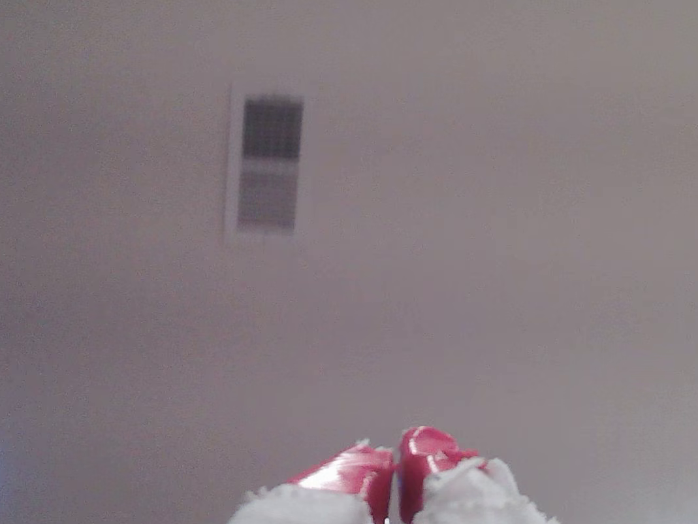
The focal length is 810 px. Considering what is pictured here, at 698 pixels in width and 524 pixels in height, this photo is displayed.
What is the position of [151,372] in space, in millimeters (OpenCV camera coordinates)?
(-292, 162, 1161)

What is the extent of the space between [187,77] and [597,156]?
56.8cm

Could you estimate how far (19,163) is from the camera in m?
1.09

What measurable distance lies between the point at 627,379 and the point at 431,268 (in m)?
0.35

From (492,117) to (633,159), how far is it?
210mm

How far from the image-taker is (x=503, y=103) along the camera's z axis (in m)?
1.04

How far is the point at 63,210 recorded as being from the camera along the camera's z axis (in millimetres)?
1104

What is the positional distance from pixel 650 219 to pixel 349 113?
448mm

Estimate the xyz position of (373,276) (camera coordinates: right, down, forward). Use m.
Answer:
(0.034, 0.020, 1.113)

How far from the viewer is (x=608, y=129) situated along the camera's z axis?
1.04 m

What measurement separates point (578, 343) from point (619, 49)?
1.404 ft

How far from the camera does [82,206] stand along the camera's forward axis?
110.2 centimetres

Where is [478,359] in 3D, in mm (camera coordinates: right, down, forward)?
(185, 138, 1135)

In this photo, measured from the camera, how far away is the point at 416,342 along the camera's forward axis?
3.717 feet

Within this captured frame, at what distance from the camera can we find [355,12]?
1021mm

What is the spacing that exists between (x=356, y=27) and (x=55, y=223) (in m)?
0.51

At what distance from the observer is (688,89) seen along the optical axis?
102.3 cm

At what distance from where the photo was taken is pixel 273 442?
3.875ft
